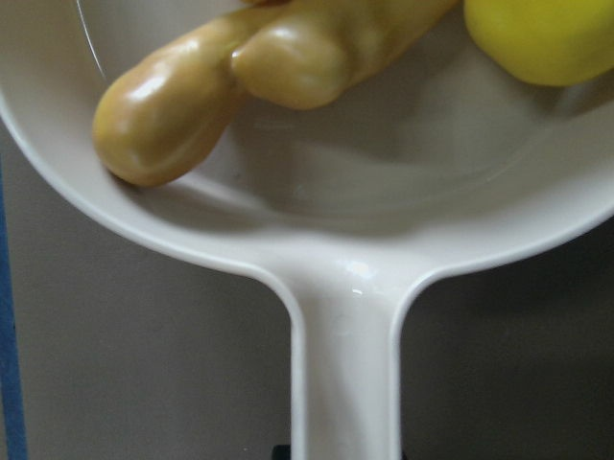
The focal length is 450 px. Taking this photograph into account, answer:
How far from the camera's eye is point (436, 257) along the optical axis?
140 millimetres

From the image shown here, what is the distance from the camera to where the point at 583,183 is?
14.1 cm

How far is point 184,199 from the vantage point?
160 mm

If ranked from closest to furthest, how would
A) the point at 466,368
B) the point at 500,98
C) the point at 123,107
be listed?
the point at 123,107 < the point at 500,98 < the point at 466,368

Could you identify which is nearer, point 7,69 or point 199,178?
point 7,69

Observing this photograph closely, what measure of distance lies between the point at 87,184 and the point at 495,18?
129 mm

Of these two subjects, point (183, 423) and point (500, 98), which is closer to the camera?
point (500, 98)

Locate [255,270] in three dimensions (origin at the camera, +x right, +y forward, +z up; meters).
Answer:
(-0.015, 0.130, -0.011)

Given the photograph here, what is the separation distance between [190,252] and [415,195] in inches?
3.51

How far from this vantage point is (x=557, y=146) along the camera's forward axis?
0.161 m

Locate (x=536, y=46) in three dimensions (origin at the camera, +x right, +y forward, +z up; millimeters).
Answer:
(67, 129, 54)

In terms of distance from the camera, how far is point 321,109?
17.3 centimetres

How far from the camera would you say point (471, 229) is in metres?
0.148

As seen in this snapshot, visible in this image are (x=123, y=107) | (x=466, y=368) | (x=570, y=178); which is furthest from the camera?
(x=466, y=368)

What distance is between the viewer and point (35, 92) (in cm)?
13.8

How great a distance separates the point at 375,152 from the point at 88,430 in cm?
18.1

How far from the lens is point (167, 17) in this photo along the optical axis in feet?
0.551

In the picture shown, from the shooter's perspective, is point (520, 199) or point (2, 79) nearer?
point (2, 79)

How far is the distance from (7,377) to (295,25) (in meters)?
0.200

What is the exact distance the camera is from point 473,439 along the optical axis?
0.652ft

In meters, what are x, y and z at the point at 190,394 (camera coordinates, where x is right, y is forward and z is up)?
(-0.053, 0.202, -0.073)

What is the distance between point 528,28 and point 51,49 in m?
0.152

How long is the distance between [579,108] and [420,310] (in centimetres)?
9.8
